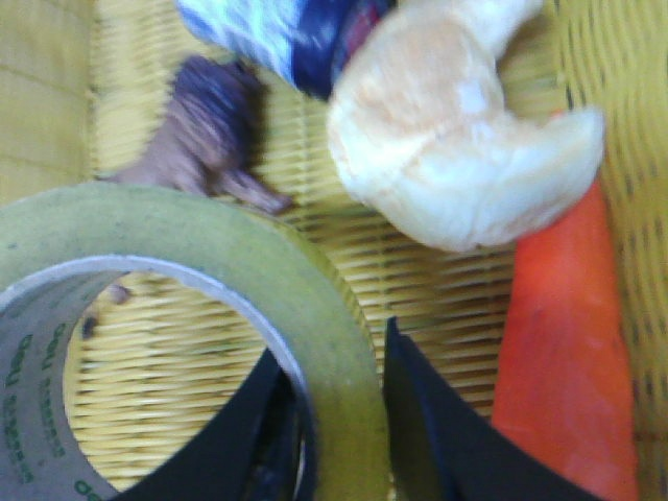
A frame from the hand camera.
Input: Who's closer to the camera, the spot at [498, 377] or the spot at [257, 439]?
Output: spot at [257, 439]
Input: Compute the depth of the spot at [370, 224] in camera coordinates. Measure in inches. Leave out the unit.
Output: 8.5
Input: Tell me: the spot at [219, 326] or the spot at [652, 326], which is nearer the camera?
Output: spot at [652, 326]
